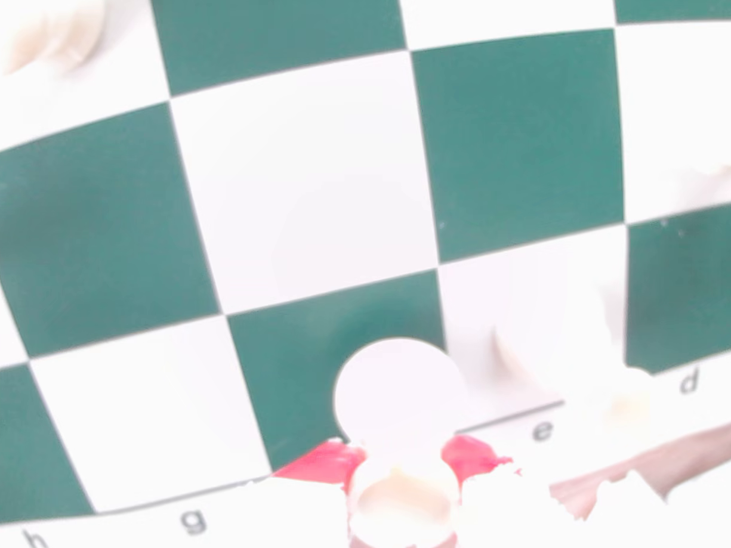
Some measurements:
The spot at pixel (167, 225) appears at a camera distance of 0.113m.
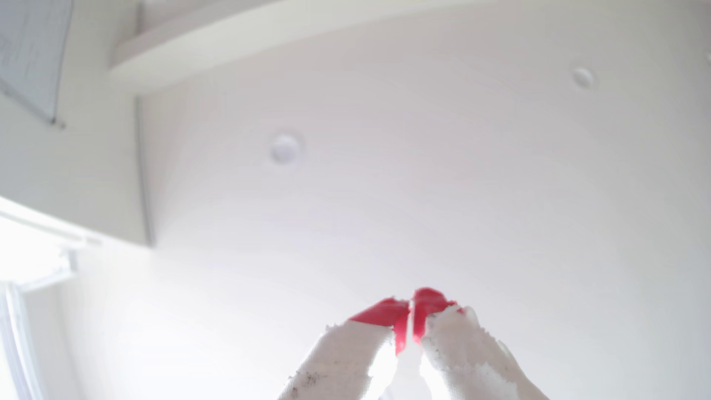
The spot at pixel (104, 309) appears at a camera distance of 0.493m.
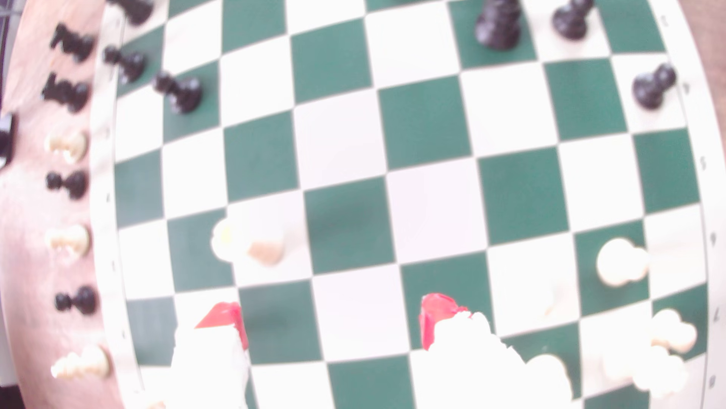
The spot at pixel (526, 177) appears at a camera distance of 0.185m.
